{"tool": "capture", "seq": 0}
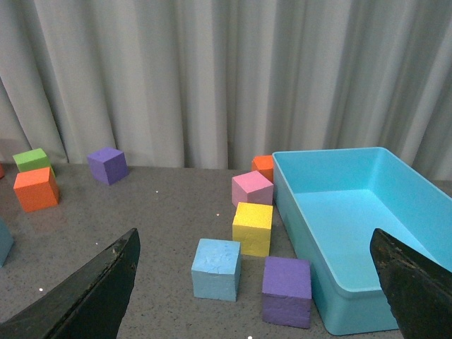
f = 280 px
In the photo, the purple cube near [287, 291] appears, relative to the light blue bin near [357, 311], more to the left.
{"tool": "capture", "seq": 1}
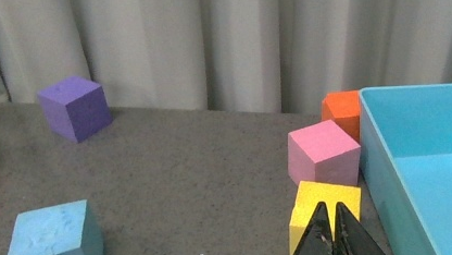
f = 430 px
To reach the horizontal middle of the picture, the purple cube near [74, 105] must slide right.
